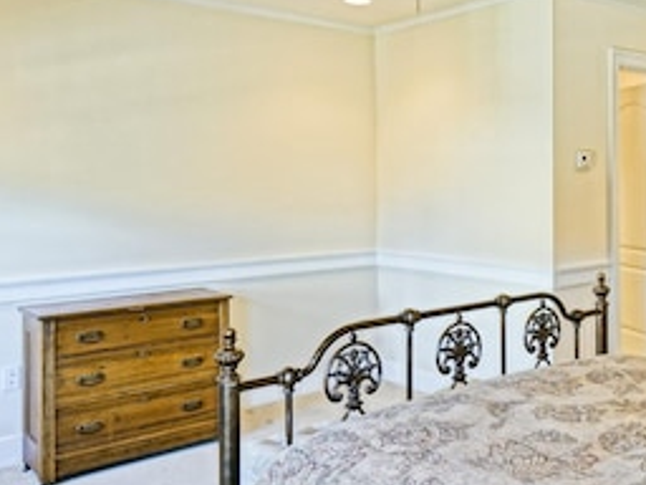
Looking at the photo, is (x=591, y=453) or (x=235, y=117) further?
(x=235, y=117)

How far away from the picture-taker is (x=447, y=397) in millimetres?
2079

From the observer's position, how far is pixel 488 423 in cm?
185

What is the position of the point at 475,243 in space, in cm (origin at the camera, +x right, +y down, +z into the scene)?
(92, 1, 413)

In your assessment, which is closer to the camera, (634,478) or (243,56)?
(634,478)

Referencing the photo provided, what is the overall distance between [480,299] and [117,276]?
6.50ft

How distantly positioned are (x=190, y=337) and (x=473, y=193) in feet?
5.66

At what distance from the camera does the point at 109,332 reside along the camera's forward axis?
12.3 feet

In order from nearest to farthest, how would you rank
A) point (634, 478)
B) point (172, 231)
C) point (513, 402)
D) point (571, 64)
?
point (634, 478), point (513, 402), point (571, 64), point (172, 231)

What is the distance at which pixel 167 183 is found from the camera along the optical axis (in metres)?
4.30

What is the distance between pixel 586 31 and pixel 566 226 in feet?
3.60

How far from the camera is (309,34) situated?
4641 mm

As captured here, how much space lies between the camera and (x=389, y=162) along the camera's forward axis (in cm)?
482

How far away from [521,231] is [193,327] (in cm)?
179

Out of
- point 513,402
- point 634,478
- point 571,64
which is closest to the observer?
point 634,478

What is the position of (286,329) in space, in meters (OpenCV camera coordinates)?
(-0.18, 0.54, 4.69)

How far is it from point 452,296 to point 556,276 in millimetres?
860

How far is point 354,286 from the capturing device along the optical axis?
4.92 m

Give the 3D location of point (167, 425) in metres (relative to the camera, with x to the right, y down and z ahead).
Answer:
(-0.72, 0.91, 3.91)

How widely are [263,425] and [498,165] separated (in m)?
1.96

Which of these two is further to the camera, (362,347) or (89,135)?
(89,135)

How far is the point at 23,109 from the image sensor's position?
392 cm

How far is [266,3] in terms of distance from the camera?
14.3 ft
